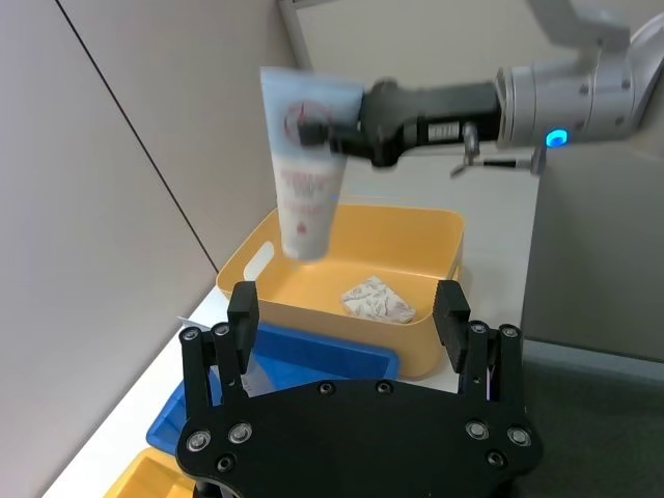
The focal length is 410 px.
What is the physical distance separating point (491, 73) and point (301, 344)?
0.56 metres

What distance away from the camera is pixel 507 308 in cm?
54.2

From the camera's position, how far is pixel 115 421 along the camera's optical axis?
1.707ft

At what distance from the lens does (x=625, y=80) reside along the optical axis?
23.8 centimetres

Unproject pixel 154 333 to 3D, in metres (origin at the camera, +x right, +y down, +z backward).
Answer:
(-0.260, 0.123, -0.594)

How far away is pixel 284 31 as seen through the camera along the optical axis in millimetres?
800

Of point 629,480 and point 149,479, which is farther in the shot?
point 629,480

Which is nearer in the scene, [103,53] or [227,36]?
[103,53]

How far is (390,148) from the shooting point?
0.885ft

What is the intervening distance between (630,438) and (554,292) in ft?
1.36

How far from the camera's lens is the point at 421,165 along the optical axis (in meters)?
0.86

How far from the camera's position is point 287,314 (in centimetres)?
49.2

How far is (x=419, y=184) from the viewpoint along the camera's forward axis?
81.1 cm

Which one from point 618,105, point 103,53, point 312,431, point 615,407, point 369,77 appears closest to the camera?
point 312,431

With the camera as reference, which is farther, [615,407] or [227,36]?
[615,407]

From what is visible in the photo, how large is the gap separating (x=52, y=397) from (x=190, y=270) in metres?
0.25

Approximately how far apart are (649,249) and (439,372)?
2.057 ft

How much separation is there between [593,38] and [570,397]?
1143 mm

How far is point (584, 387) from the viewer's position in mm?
1126

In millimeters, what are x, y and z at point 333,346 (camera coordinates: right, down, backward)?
(2, 113, -477)

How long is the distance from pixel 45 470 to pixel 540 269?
3.228 feet

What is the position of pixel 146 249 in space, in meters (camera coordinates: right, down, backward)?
(-0.258, 0.000, -0.566)

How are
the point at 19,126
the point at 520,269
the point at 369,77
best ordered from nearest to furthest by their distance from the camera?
the point at 19,126 < the point at 520,269 < the point at 369,77
